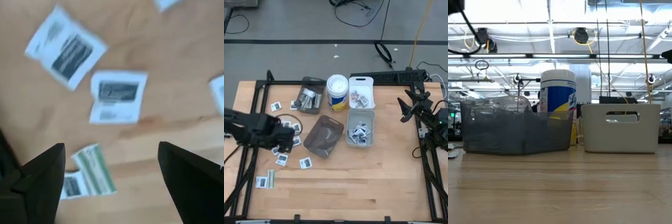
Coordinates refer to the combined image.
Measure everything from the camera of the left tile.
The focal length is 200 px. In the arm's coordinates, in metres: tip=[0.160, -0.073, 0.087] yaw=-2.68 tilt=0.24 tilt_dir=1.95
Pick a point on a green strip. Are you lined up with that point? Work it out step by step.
Green strip: pixel (96, 173)
Where the gripper would land: (105, 80)
Error right in the picture ≈ -0.007 m
Error up in the picture ≈ -0.123 m
Picture right, in the arm's axes = (cos(yaw), sin(yaw)) = (cos(-2.68), sin(-2.68)) = (-0.895, -0.445)
Picture up, in the arm's axes = (-sin(yaw), cos(yaw)) = (0.445, -0.895)
Move = error right × picture right + error up × picture up = -0.007 × (-0.895, -0.445) + (-0.123) × (0.445, -0.895) = (-0.048, 0.113) m
Goal = tip + move = (0.160, -0.073) + (-0.048, 0.113) = (0.112, 0.040) m
Length of the move = √((-0.048)² + 0.113²) = 0.123 m
Lined up (within 0.02 m)? 0.123 ≥ 0.02, so no
